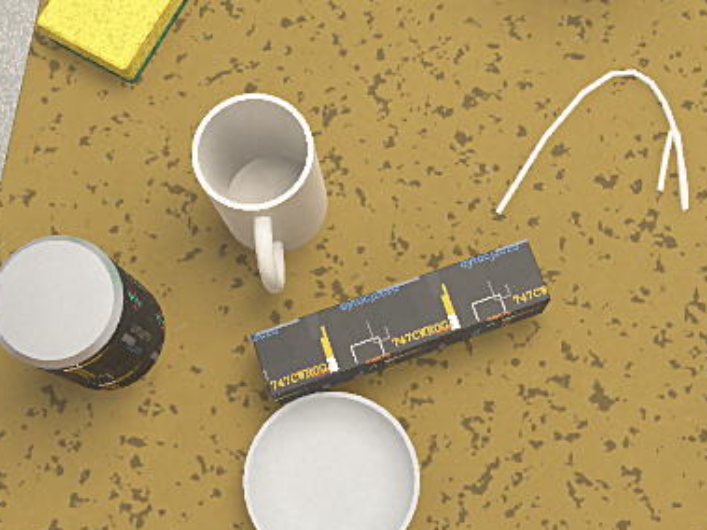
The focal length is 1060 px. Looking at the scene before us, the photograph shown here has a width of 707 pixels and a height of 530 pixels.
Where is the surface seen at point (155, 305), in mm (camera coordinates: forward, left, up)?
(663, 123, -25)

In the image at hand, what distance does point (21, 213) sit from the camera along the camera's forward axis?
27.66 inches

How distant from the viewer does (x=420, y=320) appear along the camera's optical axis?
0.626 metres

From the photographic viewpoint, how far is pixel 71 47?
71.4cm

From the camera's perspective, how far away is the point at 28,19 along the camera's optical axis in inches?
60.31

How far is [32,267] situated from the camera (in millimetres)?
579

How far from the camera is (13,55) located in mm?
1520

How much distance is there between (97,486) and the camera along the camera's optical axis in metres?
0.659

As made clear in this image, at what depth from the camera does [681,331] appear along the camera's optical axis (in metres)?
0.663

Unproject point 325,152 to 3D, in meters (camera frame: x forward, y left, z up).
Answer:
(0.702, 0.018, 0.074)

